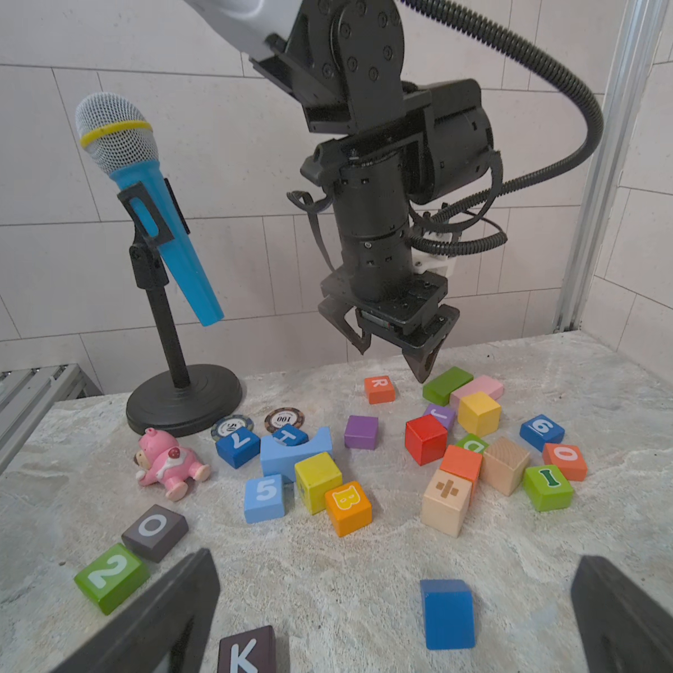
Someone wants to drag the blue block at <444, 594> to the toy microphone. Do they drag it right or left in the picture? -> Left.
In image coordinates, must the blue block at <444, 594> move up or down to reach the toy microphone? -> Up.
